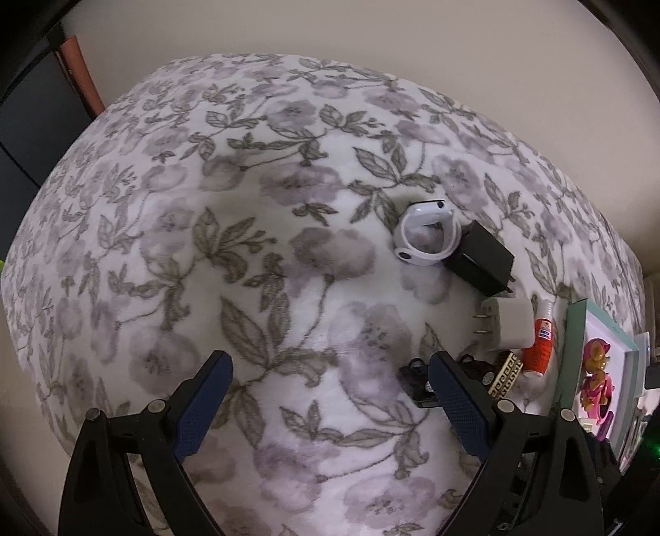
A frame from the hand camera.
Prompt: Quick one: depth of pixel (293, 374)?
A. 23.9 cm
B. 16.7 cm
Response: B

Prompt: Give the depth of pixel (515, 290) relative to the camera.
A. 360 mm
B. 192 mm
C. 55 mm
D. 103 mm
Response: B

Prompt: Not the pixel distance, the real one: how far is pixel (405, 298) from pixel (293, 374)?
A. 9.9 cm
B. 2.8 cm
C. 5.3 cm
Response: A

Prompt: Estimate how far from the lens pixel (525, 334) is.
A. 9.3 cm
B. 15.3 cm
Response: B

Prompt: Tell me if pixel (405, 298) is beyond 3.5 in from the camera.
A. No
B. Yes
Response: B

